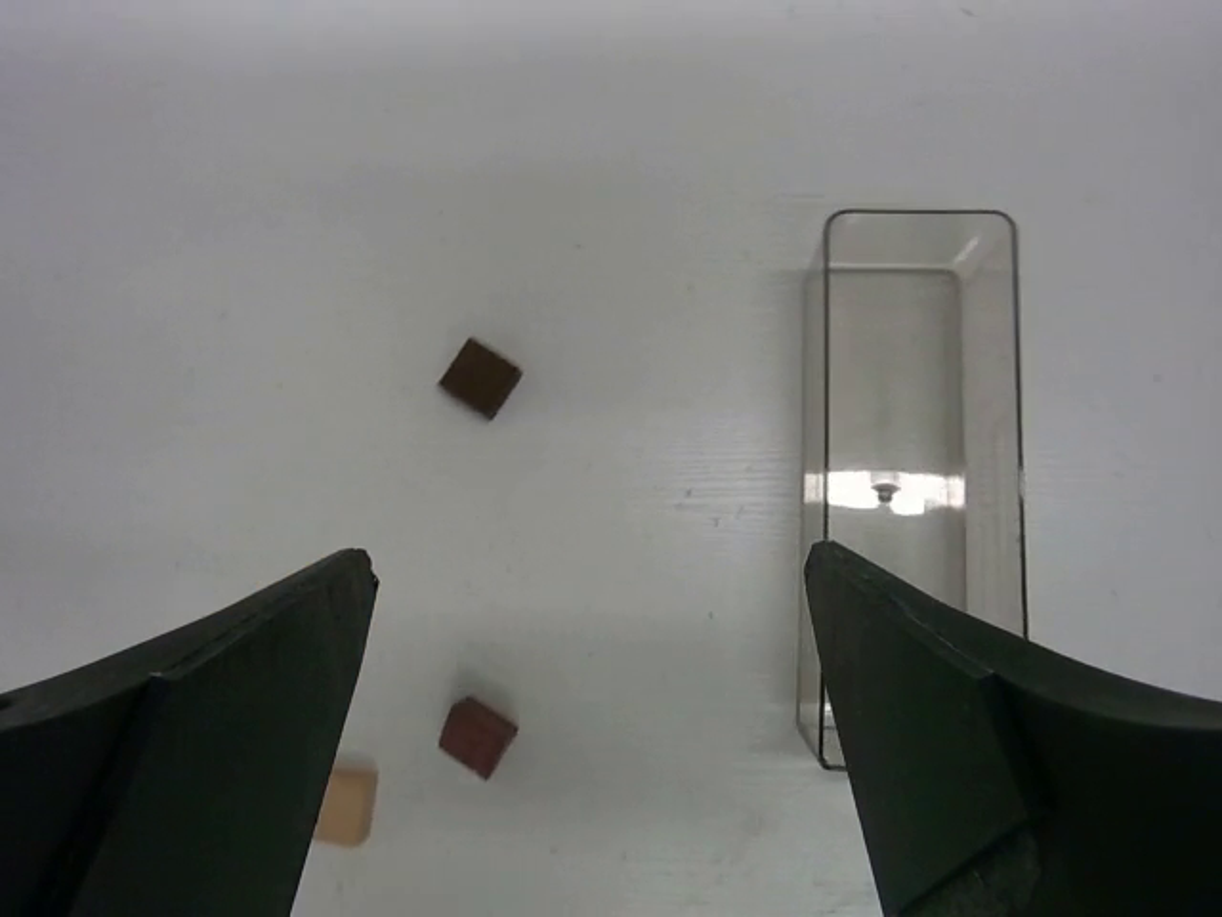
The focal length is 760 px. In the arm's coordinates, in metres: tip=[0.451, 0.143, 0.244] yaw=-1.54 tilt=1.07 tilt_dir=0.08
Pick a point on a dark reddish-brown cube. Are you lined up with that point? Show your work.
Dark reddish-brown cube: at (478, 734)
Where the gripper would land if it went straight down: (648, 592)
Gap right in the image: about -0.077 m
Gap up in the image: about -0.062 m
Image right, in the arm's axes = (cos(yaw), sin(yaw)) = (cos(-1.54), sin(-1.54)) = (0.031, -1.000)
Image up, in the arm's axes = (-sin(yaw), cos(yaw)) = (1.000, 0.031)
Move = gap right * image right + gap up * image up = -0.077 * (0.031, -1.000) + (-0.062) * (1.000, 0.031) = (-0.064, 0.075) m
Target = tip + move = (0.451, 0.143) + (-0.064, 0.075) = (0.387, 0.218) m
Distance to move = sqrt((-0.064)^2 + 0.075^2) = 0.099 m
Lined up (within 0.02 m)? 0.099 >= 0.02, so no
